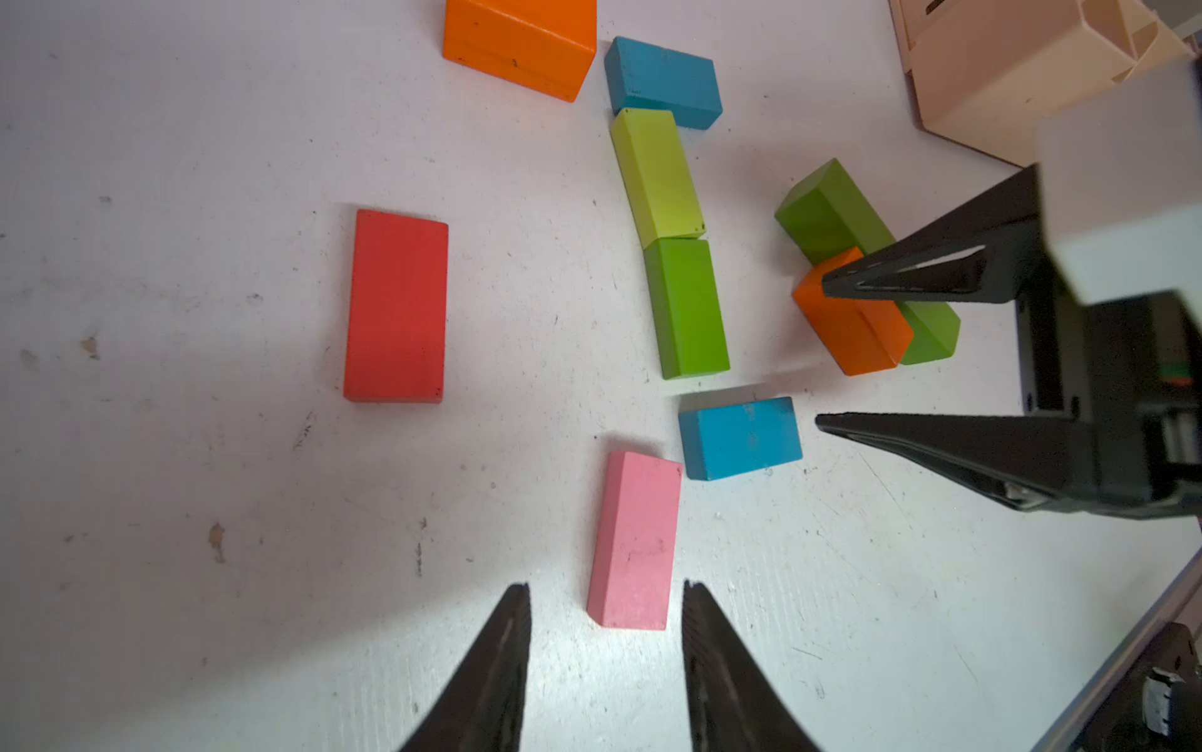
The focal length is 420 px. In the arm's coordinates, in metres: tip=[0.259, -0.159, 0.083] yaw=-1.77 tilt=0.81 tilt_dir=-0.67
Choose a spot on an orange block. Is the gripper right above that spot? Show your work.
Orange block: at (852, 326)
Where the gripper would land: (521, 555)
Offset right in the image ≈ 0.172 m
Offset up in the image ≈ 0.100 m
Image right, in the arm's axes = (cos(yaw), sin(yaw)) = (cos(-1.77), sin(-1.77)) = (-0.198, -0.980)
Image up, in the arm's axes = (-sin(yaw), cos(yaw)) = (0.980, -0.198)
Move = offset right · image right + offset up · image up = 0.172 · (-0.198, -0.980) + 0.100 · (0.980, -0.198) = (0.064, -0.188) m
New position = tip + move = (0.259, -0.159) + (0.064, -0.188) = (0.323, -0.347) m
Distance to move = √(0.064² + (-0.188)²) = 0.199 m
Lined up (within 0.02 m)? 0.199 ≥ 0.02, so no
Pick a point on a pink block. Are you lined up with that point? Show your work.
Pink block: at (634, 540)
Where the gripper would land: (521, 555)
Offset right in the image ≈ 0.040 m
Offset up in the image ≈ 0.004 m
Image right, in the arm's axes = (cos(yaw), sin(yaw)) = (cos(-1.77), sin(-1.77)) = (-0.198, -0.980)
Image up, in the arm's axes = (-sin(yaw), cos(yaw)) = (0.980, -0.198)
Move = offset right · image right + offset up · image up = 0.040 · (-0.198, -0.980) + 0.004 · (0.980, -0.198) = (-0.004, -0.040) m
New position = tip + move = (0.259, -0.159) + (-0.004, -0.040) = (0.255, -0.199) m
Distance to move = √((-0.004)² + (-0.040)²) = 0.040 m
Lined up (within 0.02 m)? 0.040 ≥ 0.02, so no
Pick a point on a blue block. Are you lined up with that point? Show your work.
Blue block: at (663, 81)
Where the gripper would land: (521, 555)
Offset right in the image ≈ 0.057 m
Offset up in the image ≈ 0.205 m
Image right, in the arm's axes = (cos(yaw), sin(yaw)) = (cos(-1.77), sin(-1.77)) = (-0.198, -0.980)
Image up, in the arm's axes = (-sin(yaw), cos(yaw)) = (0.980, -0.198)
Move = offset right · image right + offset up · image up = 0.057 · (-0.198, -0.980) + 0.205 · (0.980, -0.198) = (0.190, -0.096) m
New position = tip + move = (0.259, -0.159) + (0.190, -0.096) = (0.449, -0.255) m
Distance to move = √(0.190² + (-0.096)²) = 0.213 m
Lined up (within 0.02 m)? 0.213 ≥ 0.02, so no
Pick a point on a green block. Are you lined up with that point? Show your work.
Green block: at (685, 306)
Where the gripper would land: (521, 555)
Offset right in the image ≈ 0.067 m
Offset up in the image ≈ 0.097 m
Image right, in the arm's axes = (cos(yaw), sin(yaw)) = (cos(-1.77), sin(-1.77)) = (-0.198, -0.980)
Image up, in the arm's axes = (-sin(yaw), cos(yaw)) = (0.980, -0.198)
Move = offset right · image right + offset up · image up = 0.067 · (-0.198, -0.980) + 0.097 · (0.980, -0.198) = (0.082, -0.085) m
New position = tip + move = (0.259, -0.159) + (0.082, -0.085) = (0.341, -0.244) m
Distance to move = √(0.082² + (-0.085)²) = 0.118 m
Lined up (within 0.02 m)? 0.118 ≥ 0.02, so no
